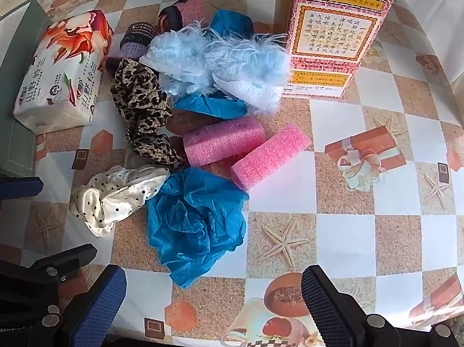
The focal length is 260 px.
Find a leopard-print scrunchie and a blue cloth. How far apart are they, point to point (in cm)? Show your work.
Leopard-print scrunchie: at (139, 100), depth ≈ 20.0 cm
Blue cloth: at (221, 105), depth ≈ 23.3 cm
Difference in the image plane ≈ 7.0 cm
Depth difference = 23.3 - 20.0 = 3.3 cm
Straight-line distance = sqrt(difference in the image plane^2 + depth difference^2) = sqrt(7.0^2 + 3.3^2) = 7.7 cm
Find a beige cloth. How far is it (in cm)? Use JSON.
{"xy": [114, 194], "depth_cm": 19.5}
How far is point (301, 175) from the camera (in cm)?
24.2
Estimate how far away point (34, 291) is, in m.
0.12
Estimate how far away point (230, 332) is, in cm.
21.1
